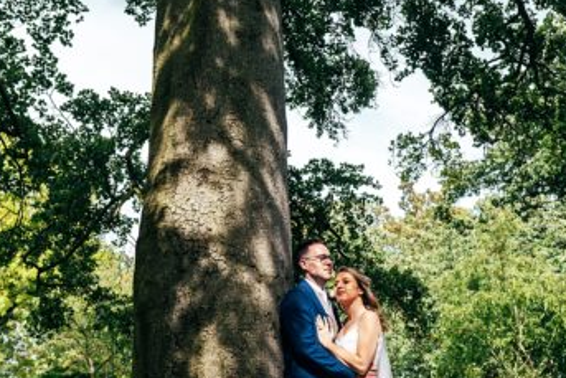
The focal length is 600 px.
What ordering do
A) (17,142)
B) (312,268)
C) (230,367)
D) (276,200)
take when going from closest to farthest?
(230,367)
(276,200)
(312,268)
(17,142)

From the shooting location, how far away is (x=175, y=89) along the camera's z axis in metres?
3.67

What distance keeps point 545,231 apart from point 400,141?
19799mm

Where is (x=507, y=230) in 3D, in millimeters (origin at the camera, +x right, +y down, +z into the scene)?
(7436, 1369, 19603)

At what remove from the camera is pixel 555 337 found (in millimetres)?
15511

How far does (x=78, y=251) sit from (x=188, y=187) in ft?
25.8

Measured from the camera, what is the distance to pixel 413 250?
32.6 m

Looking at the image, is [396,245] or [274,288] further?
[396,245]

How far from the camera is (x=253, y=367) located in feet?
9.93

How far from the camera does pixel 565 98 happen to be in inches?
384

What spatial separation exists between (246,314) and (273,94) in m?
1.42

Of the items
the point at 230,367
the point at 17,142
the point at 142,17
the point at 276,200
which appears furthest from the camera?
the point at 142,17

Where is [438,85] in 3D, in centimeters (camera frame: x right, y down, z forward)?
(273, -182, 1057)

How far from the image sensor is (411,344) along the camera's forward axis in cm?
2365

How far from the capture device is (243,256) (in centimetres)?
323

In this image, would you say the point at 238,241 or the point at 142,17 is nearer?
the point at 238,241

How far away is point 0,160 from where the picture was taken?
9.21 m

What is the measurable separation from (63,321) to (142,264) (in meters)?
8.21

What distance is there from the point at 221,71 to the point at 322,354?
176 centimetres

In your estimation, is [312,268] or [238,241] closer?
[238,241]

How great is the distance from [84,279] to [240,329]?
8.24 meters

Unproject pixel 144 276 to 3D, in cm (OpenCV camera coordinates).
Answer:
(-74, 47, 328)

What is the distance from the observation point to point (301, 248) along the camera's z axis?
450cm
